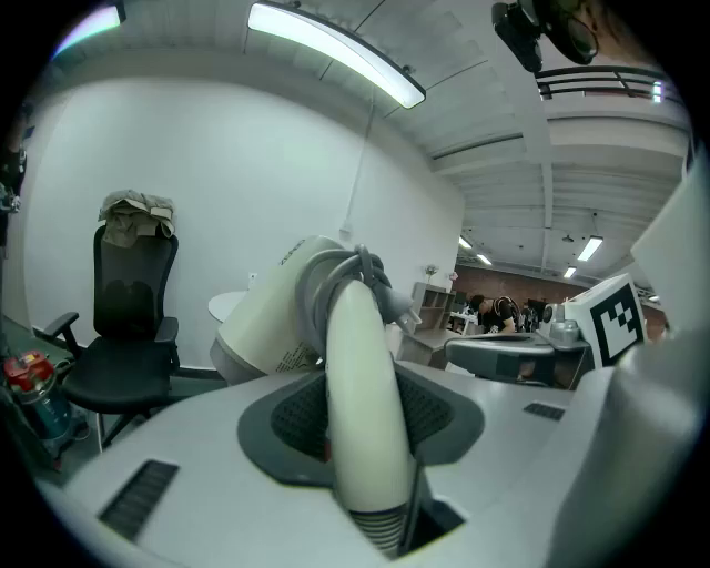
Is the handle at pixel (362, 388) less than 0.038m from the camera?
No.
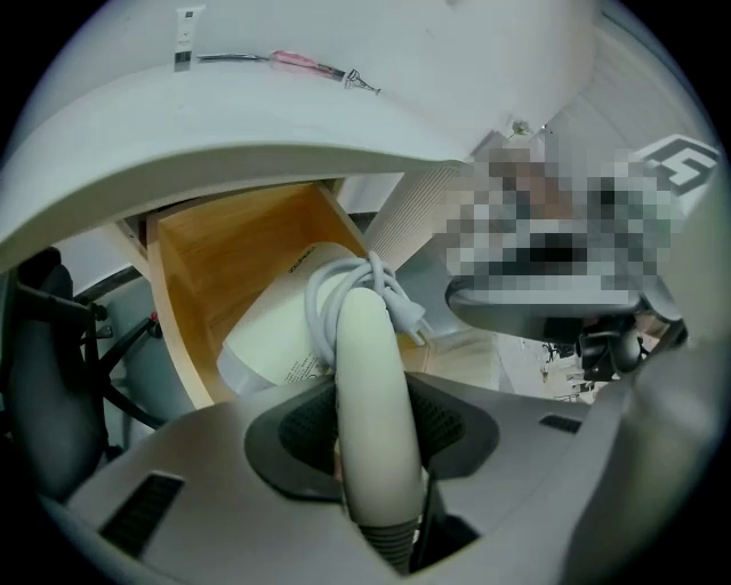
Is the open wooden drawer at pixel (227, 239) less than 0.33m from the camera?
Yes.
